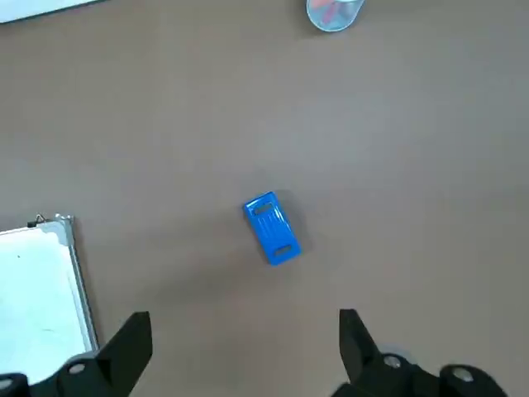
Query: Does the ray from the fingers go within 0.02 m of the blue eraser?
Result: no
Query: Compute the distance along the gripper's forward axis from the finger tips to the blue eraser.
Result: 0.334 m
